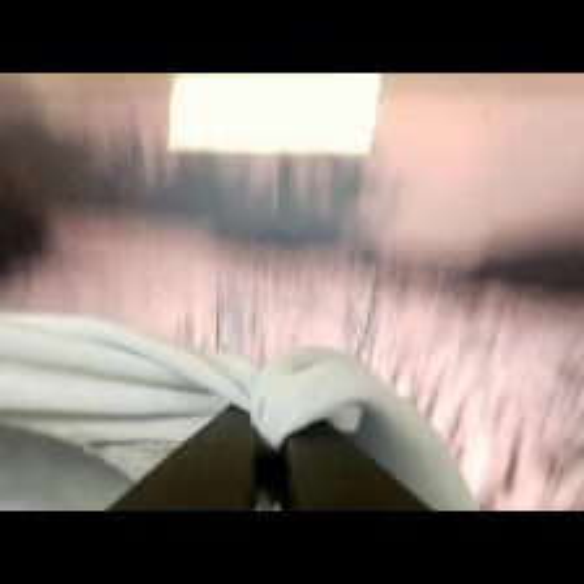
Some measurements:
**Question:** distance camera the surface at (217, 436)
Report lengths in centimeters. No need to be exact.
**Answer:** 13 cm

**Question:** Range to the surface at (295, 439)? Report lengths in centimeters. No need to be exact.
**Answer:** 13 cm

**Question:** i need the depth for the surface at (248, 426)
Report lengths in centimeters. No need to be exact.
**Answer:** 14 cm

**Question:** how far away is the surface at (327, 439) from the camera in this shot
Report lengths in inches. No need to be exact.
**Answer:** 5 in

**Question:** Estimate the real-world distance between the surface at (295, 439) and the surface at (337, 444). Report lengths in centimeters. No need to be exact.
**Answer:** 1 cm

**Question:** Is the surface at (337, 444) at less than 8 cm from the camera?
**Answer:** No

